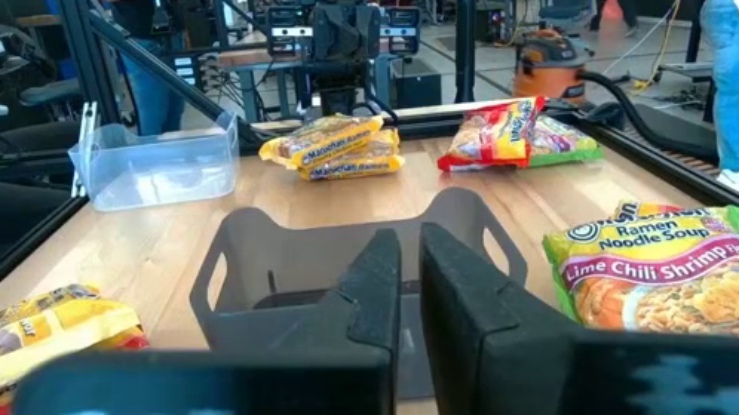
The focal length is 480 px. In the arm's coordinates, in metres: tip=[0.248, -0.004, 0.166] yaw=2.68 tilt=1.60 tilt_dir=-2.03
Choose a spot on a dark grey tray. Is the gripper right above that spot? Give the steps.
Dark grey tray: pixel (287, 263)
Where the gripper would land: below the picture
Offset right in the picture ≈ -0.070 m
Offset up in the picture ≈ 0.239 m
Picture right, in the arm's axes = (cos(yaw), sin(yaw)) = (cos(2.68), sin(2.68)) = (-0.895, 0.445)
Picture up, in the arm's axes = (-sin(yaw), cos(yaw)) = (-0.445, -0.895)
Move = offset right × picture right + offset up × picture up = -0.070 × (-0.895, 0.445) + 0.239 × (-0.445, -0.895) = (-0.044, -0.245) m
Goal = tip + move = (0.248, -0.004) + (-0.044, -0.245) = (0.204, -0.249) m
Distance to move = √((-0.044)² + (-0.245)²) = 0.249 m
Lined up (within 0.02 m)? 0.249 ≥ 0.02, so no
